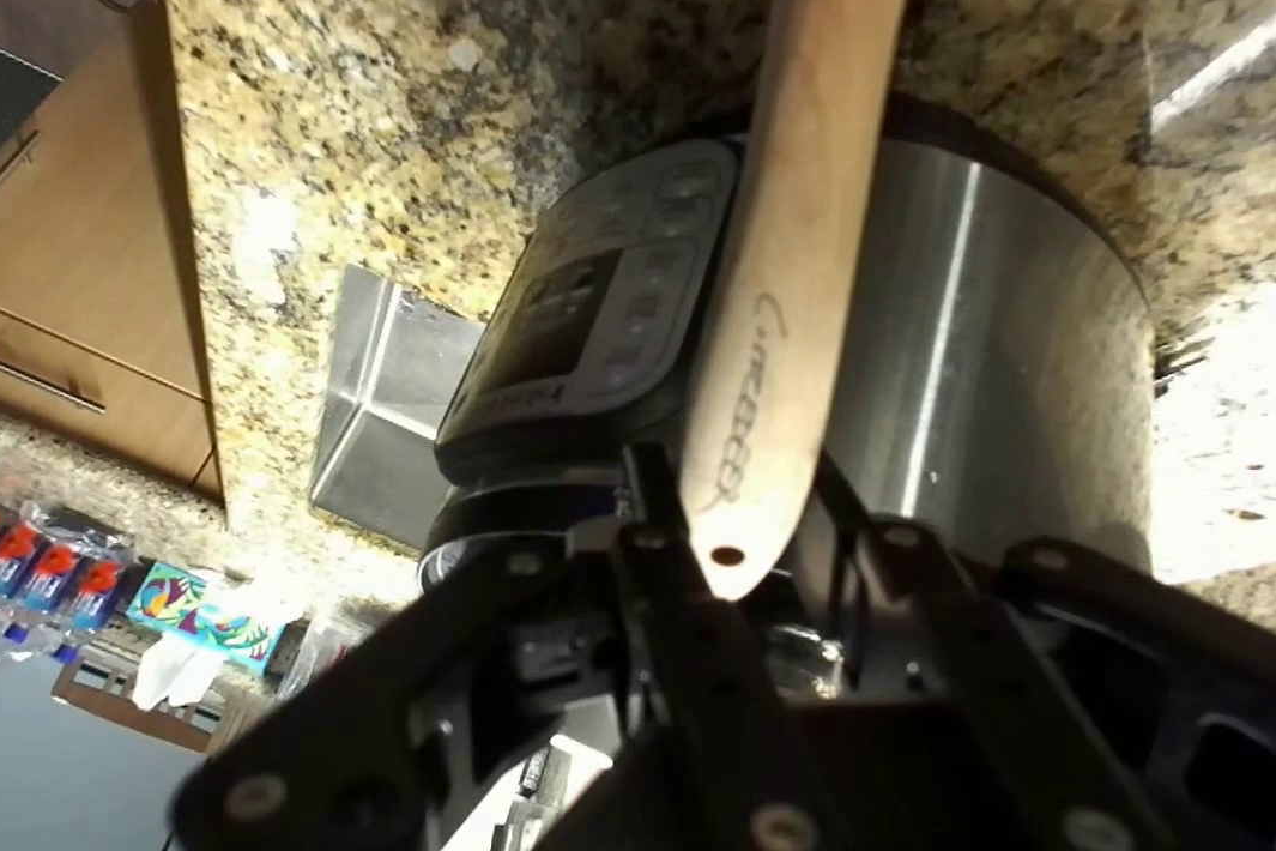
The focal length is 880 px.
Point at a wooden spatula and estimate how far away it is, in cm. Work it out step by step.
Position in the image: (767, 367)
Opposite edges: (721, 273), (848, 300)
Size in the image = √((848 − 721)² + (300 − 273)²) = 130 px
True size ≈ 2.2 cm
Distance = focal length × true size ÷ size in the image = 880 × 2.2 ÷ 130 = 14.9 cm
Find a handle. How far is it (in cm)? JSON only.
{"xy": [26, 142], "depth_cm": 126.3}
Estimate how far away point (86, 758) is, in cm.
451.1
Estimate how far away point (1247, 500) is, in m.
0.427
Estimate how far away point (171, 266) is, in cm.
126.2
